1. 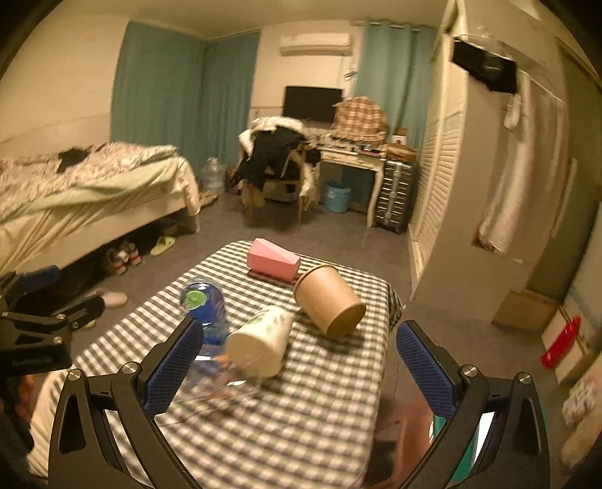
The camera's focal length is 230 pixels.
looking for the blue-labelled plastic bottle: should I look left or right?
left

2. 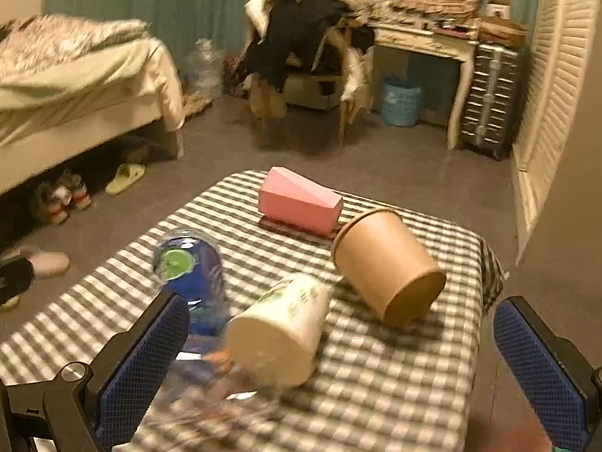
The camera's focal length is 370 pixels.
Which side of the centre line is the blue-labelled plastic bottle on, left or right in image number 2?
left

